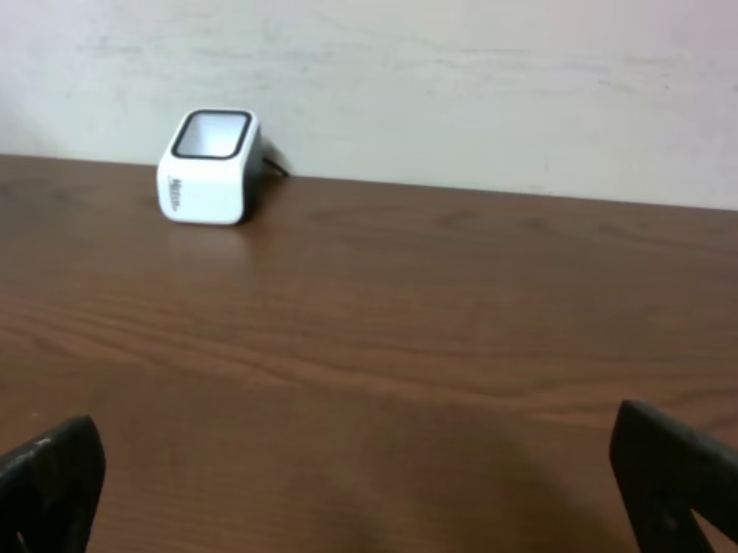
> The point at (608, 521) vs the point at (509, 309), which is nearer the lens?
The point at (608, 521)
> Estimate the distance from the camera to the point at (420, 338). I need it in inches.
Around 14.4 inches
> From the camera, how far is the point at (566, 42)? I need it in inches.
Around 19.5 inches
